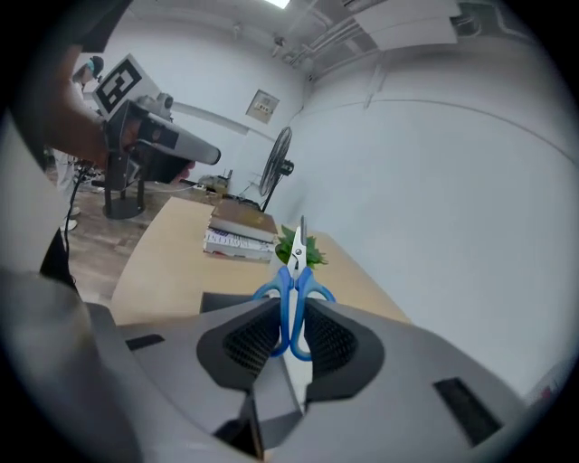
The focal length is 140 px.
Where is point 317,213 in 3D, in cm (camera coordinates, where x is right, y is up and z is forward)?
(24.7, 18.6, 131.8)

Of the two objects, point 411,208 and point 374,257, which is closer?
point 411,208

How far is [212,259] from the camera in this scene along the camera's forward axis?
0.319 metres

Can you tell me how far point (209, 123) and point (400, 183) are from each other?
2831mm

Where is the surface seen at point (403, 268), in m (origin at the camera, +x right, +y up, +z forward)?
(0.625, -0.200, 0.643)

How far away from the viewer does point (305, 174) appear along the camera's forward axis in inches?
63.41

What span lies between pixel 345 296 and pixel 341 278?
0.344 ft

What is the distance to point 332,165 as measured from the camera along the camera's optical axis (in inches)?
49.57

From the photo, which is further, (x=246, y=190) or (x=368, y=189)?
(x=246, y=190)

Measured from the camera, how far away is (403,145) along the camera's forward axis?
700mm

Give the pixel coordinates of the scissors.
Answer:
[293,288]

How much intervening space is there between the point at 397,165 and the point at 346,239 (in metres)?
0.649

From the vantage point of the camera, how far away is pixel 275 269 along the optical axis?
32.7 cm

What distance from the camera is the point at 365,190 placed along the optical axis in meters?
0.937

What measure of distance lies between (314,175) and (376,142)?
2.382 ft

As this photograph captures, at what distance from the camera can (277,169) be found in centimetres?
129.9

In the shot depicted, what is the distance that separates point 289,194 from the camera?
1807 millimetres

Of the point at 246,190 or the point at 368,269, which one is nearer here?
the point at 368,269
